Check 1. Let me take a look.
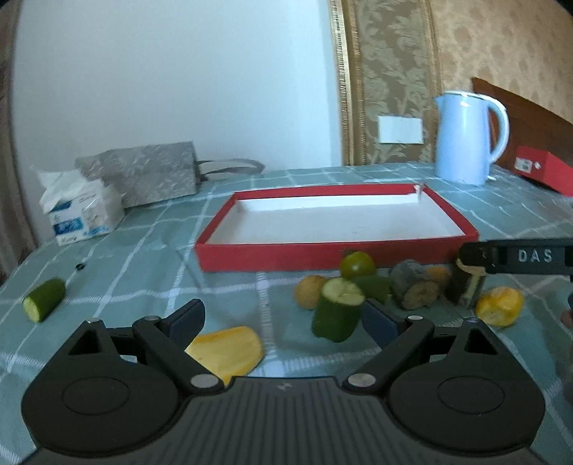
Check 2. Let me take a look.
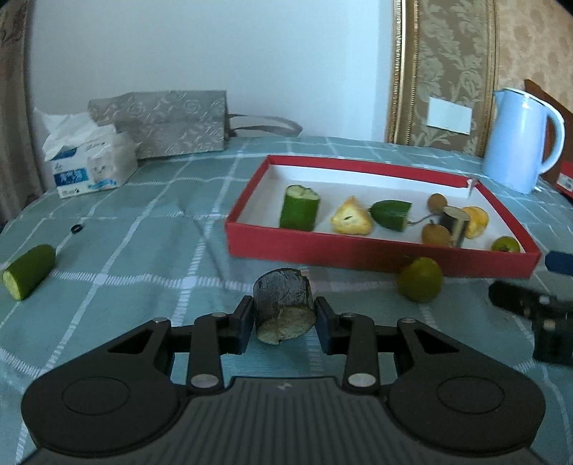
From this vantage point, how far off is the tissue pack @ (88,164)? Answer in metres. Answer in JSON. {"result_m": 0.317}
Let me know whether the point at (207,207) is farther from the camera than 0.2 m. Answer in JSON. {"result": true}
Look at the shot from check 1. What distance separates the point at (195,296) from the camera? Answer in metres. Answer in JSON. {"result_m": 0.247}
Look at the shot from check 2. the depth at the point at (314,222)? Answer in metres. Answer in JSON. {"result_m": 0.258}
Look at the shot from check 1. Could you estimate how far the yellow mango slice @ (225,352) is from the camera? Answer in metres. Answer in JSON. {"result_m": 0.155}
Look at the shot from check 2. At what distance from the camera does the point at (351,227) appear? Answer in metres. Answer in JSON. {"result_m": 0.241}
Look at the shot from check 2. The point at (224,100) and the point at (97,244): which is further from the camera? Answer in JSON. {"result": "point at (224,100)"}
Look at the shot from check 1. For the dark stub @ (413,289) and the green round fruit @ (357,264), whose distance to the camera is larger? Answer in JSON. {"result": "green round fruit"}
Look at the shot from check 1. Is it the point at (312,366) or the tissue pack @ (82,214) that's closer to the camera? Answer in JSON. {"result": "point at (312,366)"}
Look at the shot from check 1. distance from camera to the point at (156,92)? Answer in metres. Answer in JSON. {"result_m": 0.692}
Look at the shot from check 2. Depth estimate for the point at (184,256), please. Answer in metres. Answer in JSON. {"result_m": 0.224}
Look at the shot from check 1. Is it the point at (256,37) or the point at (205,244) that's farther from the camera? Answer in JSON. {"result": "point at (256,37)"}
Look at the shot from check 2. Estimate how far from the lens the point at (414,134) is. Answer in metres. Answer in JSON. {"result_m": 0.675}
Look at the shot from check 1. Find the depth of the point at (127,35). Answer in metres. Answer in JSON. {"result_m": 0.578}
